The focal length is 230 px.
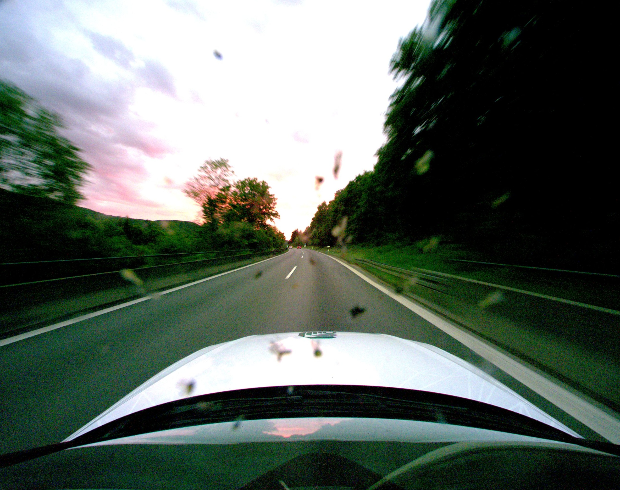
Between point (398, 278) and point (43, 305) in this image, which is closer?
point (43, 305)

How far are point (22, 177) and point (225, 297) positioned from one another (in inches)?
1383

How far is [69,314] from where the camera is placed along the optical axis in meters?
5.08

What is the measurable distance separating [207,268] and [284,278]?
4256 millimetres

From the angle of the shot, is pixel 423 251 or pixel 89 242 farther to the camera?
pixel 89 242

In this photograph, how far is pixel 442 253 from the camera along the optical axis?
15.0 m

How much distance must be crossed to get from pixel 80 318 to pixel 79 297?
76 cm

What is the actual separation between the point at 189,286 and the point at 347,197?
156 ft

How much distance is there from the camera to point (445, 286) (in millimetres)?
5233

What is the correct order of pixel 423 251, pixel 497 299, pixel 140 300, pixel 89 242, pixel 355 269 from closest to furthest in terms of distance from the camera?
pixel 497 299, pixel 140 300, pixel 355 269, pixel 423 251, pixel 89 242

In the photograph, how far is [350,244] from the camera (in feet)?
150

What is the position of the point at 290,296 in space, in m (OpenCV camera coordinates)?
(-0.73, 1.60, 7.09)

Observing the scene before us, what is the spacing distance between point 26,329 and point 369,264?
475 inches

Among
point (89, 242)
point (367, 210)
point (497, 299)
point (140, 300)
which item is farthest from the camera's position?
point (89, 242)

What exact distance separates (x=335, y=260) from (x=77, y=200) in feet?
100

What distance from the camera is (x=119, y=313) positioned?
17.7 ft

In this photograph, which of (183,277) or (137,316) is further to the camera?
(183,277)

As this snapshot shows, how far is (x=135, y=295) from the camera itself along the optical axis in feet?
22.7

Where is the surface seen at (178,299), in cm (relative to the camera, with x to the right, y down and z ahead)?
(-400, 163, 681)

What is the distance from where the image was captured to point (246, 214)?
4161 cm

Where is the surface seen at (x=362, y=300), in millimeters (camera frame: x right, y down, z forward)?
(1353, 1580, 6504)

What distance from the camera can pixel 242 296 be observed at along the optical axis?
7.16m

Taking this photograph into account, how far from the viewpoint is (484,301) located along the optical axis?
4.01 meters
